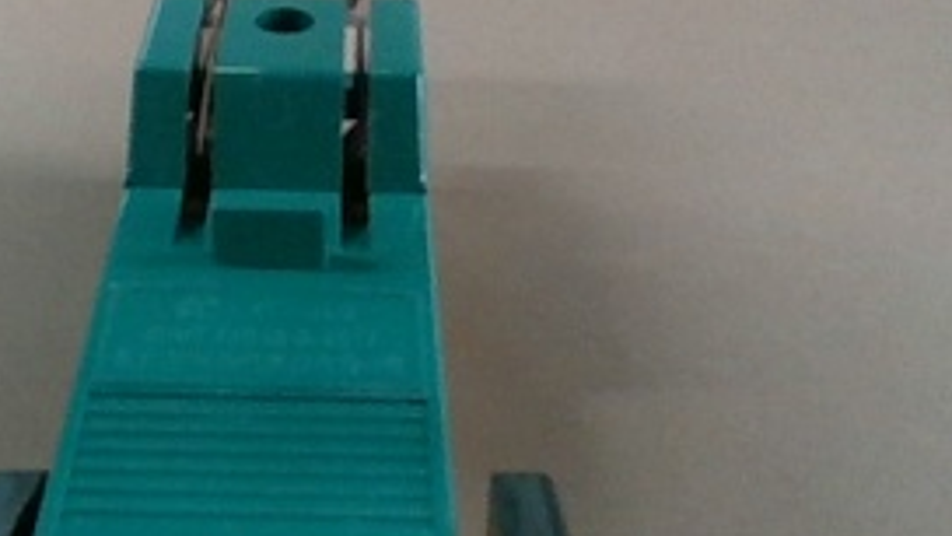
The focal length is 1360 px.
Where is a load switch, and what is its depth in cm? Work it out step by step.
Location: (253, 359)
Endpoints: (85, 345), (439, 345)
Size in pixels = 439 - 85 = 354 px
Physical size: about 4.2 cm
Depth = focal length * physical size / size in pixels = 1360 * 4.2 / 354 = 16.1 cm
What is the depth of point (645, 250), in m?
0.238
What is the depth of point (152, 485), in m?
0.143
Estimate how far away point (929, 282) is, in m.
0.233
